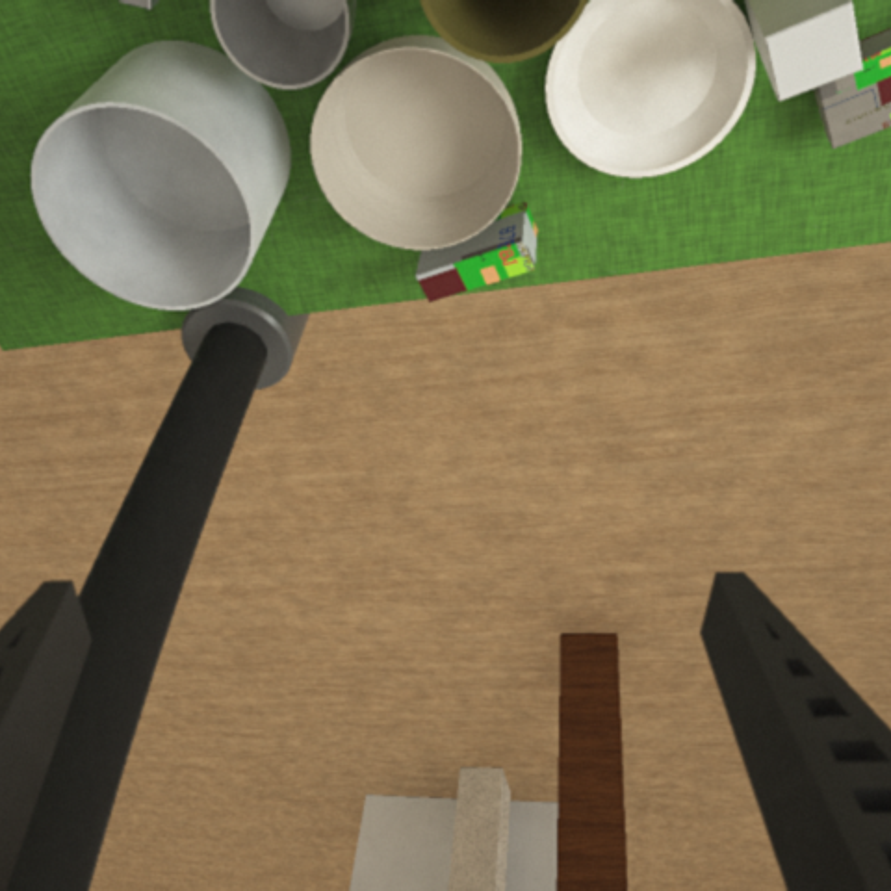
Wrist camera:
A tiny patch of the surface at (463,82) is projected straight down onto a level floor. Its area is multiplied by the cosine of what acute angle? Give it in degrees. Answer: 0°
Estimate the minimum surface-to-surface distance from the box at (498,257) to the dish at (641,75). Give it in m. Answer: 0.050 m
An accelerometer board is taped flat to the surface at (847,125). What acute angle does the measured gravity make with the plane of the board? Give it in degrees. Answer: 90°
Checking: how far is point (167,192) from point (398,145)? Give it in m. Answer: 0.169 m
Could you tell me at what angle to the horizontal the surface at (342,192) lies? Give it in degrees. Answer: 81°
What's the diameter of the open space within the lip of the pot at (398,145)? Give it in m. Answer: 0.123 m
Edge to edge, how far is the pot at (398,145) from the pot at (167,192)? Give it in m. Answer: 0.028 m
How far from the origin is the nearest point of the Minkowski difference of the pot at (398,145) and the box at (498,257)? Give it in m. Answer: 0.013 m
